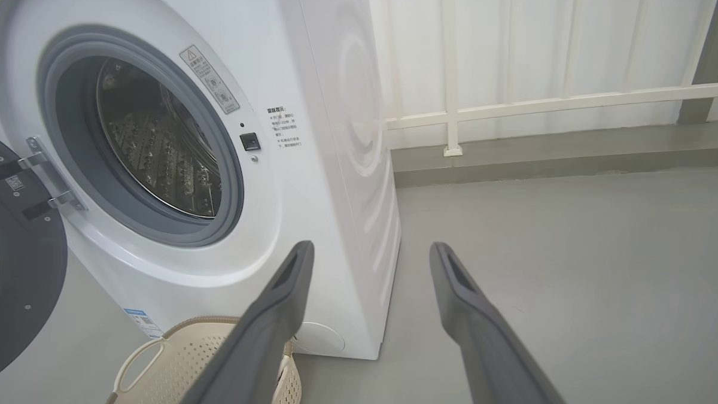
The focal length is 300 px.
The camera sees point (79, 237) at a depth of 52.2 centimeters.
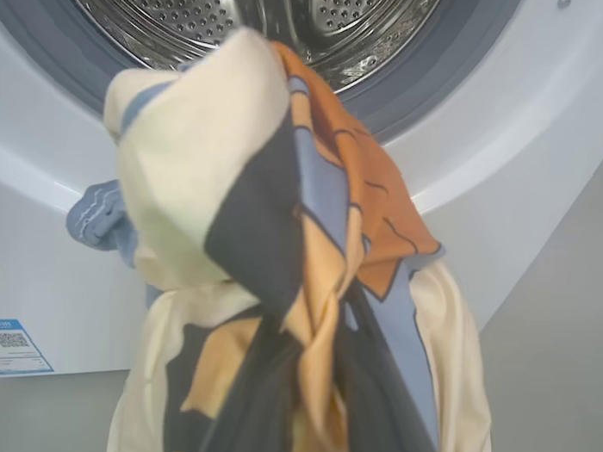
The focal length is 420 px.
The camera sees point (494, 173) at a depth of 33.4 centimeters.
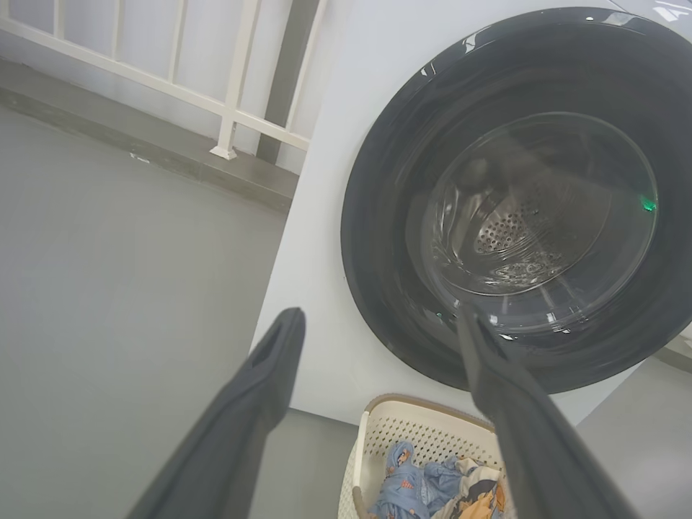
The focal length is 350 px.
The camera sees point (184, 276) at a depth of 81.6 centimeters.
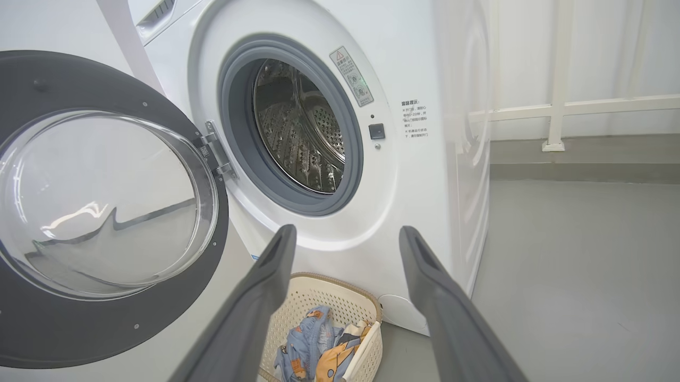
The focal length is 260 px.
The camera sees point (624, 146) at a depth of 82.0 centimeters.
